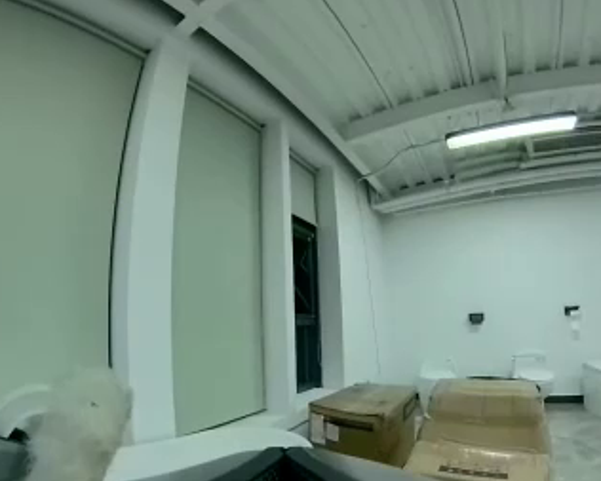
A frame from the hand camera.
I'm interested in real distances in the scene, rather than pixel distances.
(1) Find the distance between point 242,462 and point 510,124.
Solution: about 9.0 ft
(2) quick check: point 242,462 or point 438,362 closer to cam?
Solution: point 242,462
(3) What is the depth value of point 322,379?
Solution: about 7.4 ft
